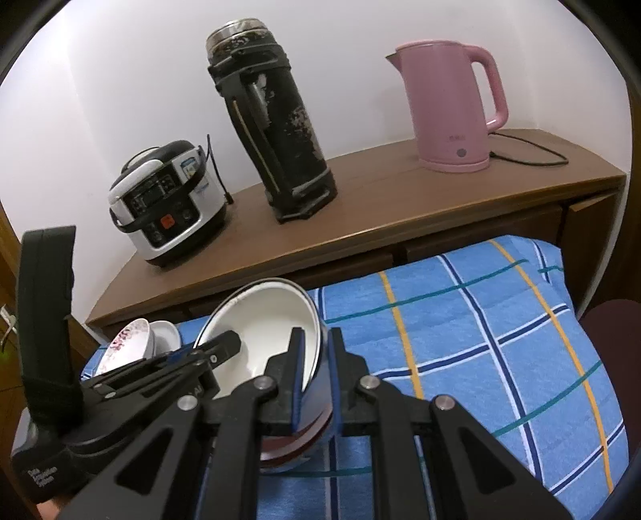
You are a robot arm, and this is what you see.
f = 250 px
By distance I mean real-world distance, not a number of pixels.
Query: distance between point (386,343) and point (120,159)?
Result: 0.879m
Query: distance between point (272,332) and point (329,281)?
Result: 0.161m
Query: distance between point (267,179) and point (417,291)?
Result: 0.245m
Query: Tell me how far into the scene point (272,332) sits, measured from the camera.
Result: 0.180m
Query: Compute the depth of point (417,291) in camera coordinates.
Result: 0.248m
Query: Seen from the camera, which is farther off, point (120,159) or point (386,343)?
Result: point (120,159)
